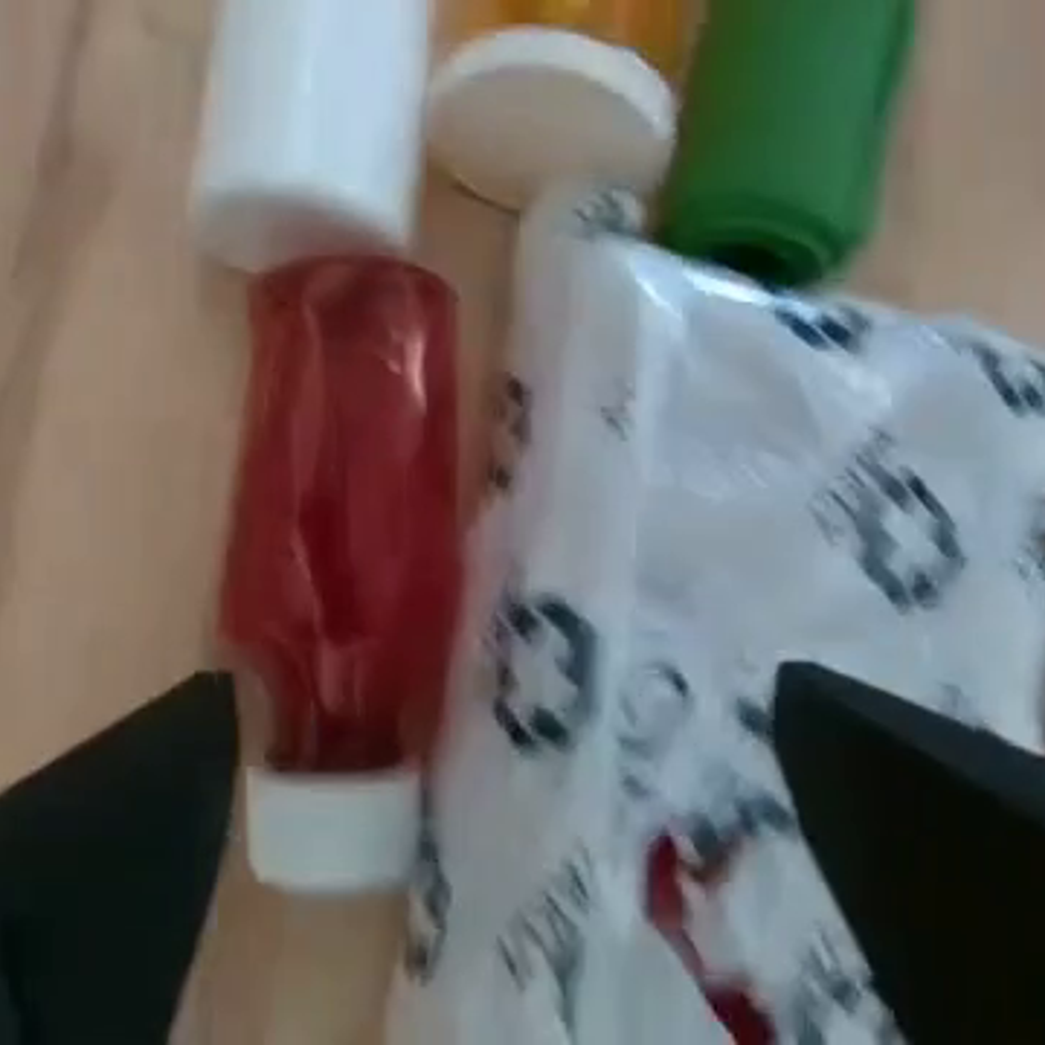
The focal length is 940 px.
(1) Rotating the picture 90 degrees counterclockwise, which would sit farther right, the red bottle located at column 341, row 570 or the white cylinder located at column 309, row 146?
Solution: The red bottle
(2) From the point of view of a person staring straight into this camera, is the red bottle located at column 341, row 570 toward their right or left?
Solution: Right
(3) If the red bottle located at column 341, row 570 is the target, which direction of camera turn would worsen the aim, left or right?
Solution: Right
